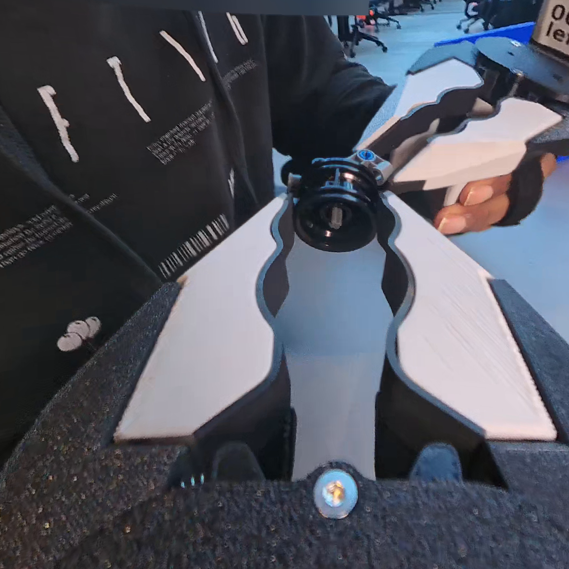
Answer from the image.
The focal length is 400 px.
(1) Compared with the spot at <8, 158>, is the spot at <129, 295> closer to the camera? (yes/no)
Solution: No.
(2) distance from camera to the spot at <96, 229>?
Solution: I'd estimate 188 millimeters.
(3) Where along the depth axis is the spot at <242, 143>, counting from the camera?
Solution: The spot at <242, 143> sits about 271 millimeters away.
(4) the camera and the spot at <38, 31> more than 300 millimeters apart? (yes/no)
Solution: No.
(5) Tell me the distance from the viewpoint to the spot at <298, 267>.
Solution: It's roughly 320 millimeters from the lens.
